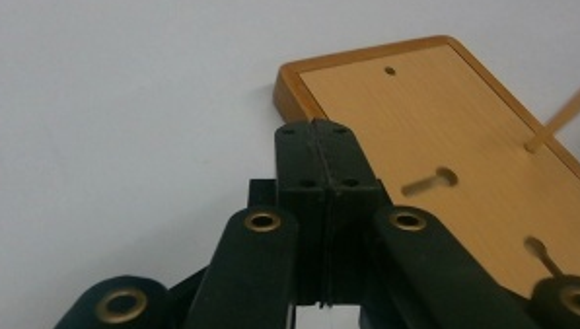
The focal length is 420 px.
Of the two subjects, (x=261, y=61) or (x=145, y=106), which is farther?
(x=261, y=61)

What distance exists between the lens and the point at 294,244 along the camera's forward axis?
7.0 cm

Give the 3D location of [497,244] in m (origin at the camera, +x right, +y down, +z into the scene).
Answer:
(0.086, 0.033, 0.175)

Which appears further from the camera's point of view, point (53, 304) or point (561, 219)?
point (561, 219)

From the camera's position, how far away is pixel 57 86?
0.197m

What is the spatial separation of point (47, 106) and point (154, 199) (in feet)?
0.229

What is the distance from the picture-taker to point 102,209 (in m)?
0.166

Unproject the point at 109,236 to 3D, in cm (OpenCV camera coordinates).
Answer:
(-6.9, 2.8, 16.0)

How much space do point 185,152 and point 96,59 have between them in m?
0.073

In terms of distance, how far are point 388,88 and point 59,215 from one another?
6.34 inches

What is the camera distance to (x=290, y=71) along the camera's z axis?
0.210 metres

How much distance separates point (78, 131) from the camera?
0.606 ft

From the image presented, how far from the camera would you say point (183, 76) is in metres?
0.219

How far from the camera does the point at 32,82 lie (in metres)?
0.196

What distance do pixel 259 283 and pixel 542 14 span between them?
1.256 feet

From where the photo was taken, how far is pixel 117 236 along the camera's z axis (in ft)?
0.525

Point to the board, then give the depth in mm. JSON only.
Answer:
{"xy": [471, 166], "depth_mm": 197}

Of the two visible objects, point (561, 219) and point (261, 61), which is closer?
point (561, 219)
